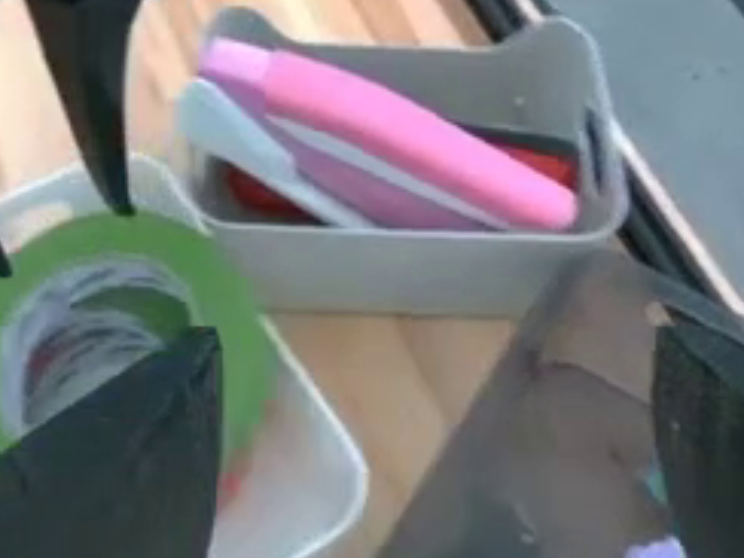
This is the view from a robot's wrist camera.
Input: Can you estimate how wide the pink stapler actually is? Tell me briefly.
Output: Something like 0.053 metres.
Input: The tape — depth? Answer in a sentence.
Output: It's 0.406 metres away.
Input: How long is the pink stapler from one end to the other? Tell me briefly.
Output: Maybe 0.154 metres.
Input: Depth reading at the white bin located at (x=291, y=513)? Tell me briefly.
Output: 0.418 metres or so.
